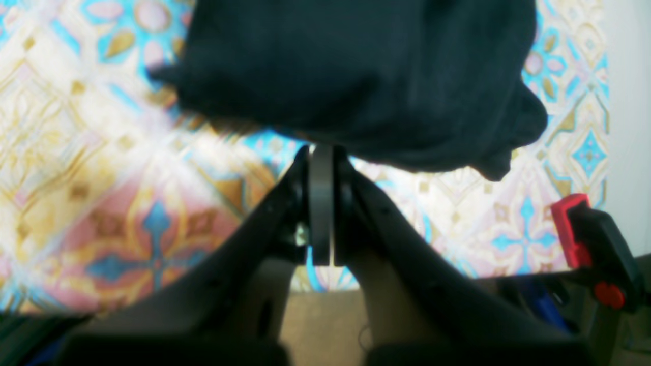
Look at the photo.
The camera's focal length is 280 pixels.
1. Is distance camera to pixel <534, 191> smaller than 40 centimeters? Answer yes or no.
Yes.
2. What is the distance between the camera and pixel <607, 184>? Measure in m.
Around 0.243 meters.
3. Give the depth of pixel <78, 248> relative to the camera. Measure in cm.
Around 14.6 centimeters.
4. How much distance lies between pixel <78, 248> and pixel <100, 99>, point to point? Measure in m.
Around 0.080 meters.
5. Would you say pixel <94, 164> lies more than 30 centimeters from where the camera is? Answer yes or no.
No.
